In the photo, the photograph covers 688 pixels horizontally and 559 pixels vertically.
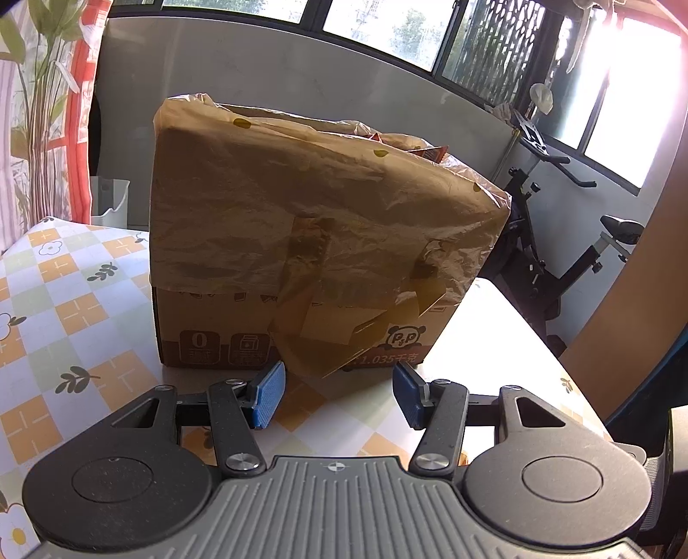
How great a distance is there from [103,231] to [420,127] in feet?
5.042

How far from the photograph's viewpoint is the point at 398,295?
27.8 cm

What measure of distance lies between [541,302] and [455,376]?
1201 mm

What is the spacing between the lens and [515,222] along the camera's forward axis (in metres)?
1.406

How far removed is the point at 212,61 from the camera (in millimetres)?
991

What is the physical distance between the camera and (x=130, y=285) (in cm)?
33.6

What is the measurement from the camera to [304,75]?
1.158 metres

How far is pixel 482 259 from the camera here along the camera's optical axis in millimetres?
290

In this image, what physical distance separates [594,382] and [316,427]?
992 millimetres

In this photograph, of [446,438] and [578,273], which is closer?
[446,438]

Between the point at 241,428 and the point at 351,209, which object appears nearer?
the point at 241,428

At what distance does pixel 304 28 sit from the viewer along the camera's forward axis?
111.5 cm

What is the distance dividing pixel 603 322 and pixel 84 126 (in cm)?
153.6

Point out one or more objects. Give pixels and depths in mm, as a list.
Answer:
- orange snack pack [430, 152]: 316 mm
- brown plastic bag [301, 207]: 207 mm

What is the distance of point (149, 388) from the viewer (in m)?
0.244

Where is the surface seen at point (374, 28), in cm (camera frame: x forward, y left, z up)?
(119.8, -19.0, 130.7)

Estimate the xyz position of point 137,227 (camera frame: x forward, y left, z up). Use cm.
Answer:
(130.5, 94.7, 30.6)
